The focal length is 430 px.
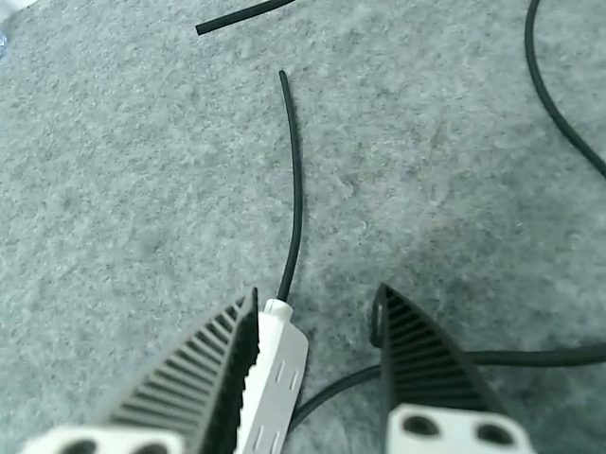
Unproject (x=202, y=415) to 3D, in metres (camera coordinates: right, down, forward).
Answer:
(-0.018, 0.037, 0.084)

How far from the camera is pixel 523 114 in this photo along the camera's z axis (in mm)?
189

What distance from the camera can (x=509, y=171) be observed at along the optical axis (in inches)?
7.19

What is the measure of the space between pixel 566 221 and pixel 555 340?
0.153ft

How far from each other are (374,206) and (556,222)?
73 millimetres

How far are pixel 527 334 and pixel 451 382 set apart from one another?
0.091 m

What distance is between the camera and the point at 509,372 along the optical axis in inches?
6.18

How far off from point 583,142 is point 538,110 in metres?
0.023

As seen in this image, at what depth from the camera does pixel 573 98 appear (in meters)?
0.186

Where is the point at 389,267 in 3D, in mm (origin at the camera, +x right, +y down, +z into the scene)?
(41, 18, 187)

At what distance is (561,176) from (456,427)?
14.0 centimetres

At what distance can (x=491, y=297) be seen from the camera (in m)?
0.169

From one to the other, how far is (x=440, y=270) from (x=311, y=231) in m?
0.062

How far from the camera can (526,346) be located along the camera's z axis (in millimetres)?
161

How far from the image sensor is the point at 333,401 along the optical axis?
0.177 meters

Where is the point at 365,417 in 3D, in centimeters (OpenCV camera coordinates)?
(2.8, 7.7, 17.2)

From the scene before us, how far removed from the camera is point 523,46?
0.200 m

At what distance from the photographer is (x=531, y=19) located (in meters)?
0.203
